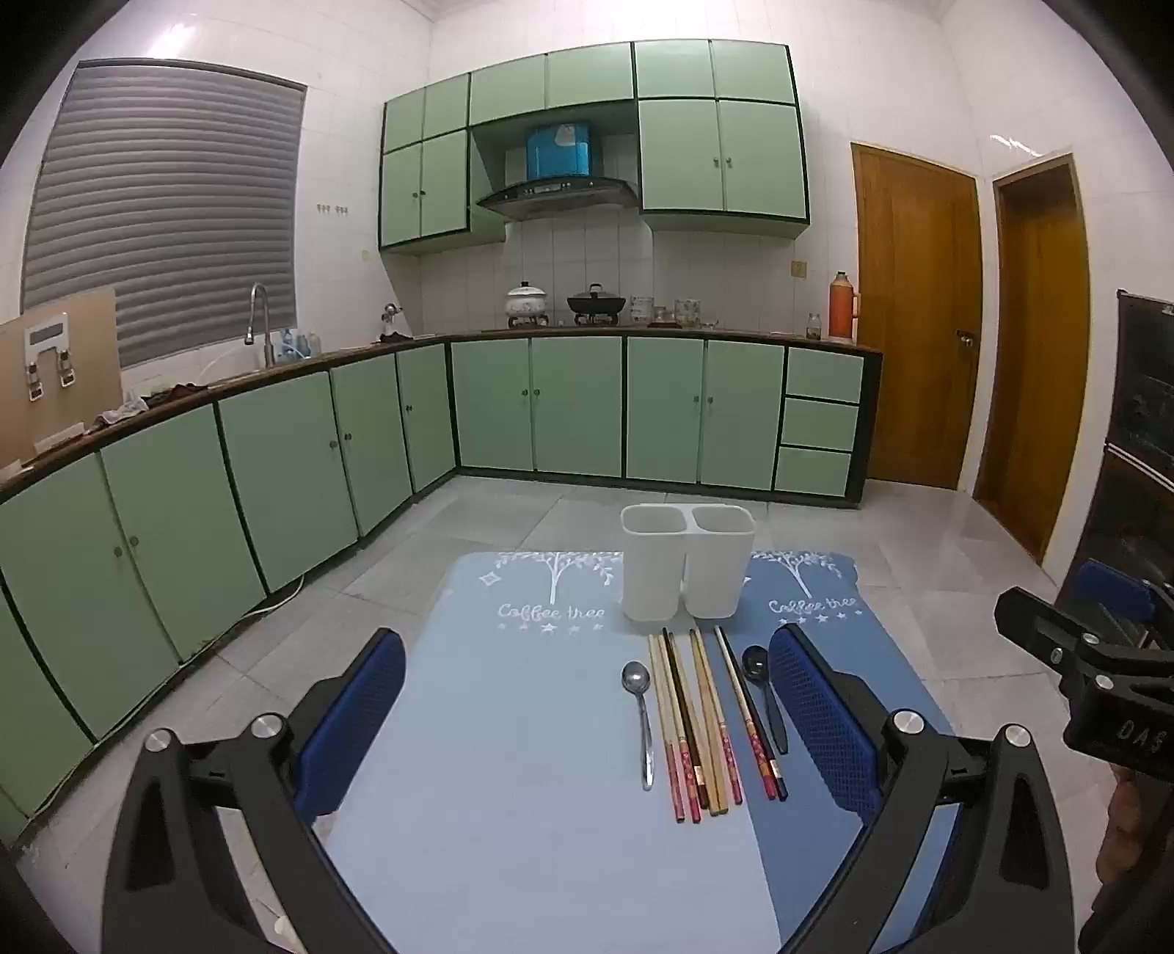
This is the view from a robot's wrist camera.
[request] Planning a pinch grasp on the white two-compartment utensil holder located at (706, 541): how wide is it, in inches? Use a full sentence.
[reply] The span of the white two-compartment utensil holder located at (706, 541) from edge to edge is 5.6 inches.
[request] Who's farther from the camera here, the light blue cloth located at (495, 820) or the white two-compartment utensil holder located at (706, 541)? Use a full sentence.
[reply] Comparing how far the light blue cloth located at (495, 820) and the white two-compartment utensil holder located at (706, 541) are from the camera, the farther is the white two-compartment utensil holder.
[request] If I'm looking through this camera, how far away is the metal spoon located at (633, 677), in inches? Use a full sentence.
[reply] The metal spoon located at (633, 677) is at a depth of 17.0 inches.
